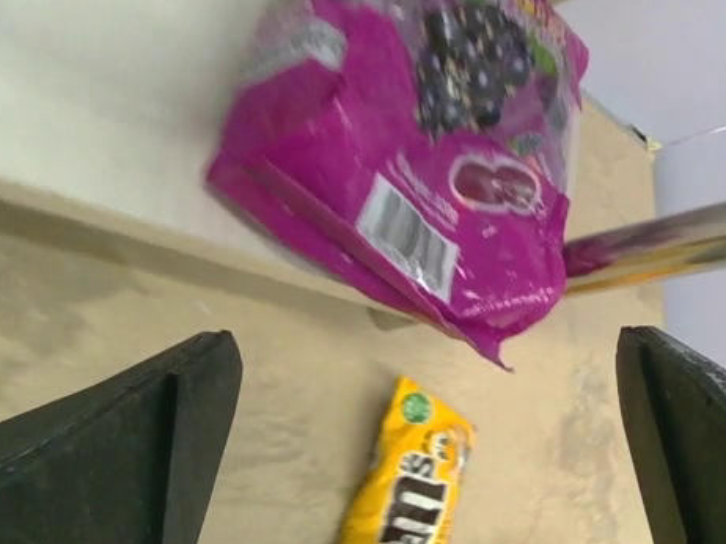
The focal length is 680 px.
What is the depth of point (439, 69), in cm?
25.1
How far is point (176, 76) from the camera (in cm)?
22.1
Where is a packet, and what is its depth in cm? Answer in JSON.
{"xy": [396, 525], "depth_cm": 30.3}
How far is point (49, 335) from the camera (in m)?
0.23
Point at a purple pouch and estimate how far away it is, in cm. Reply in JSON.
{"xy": [392, 156], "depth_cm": 22.6}
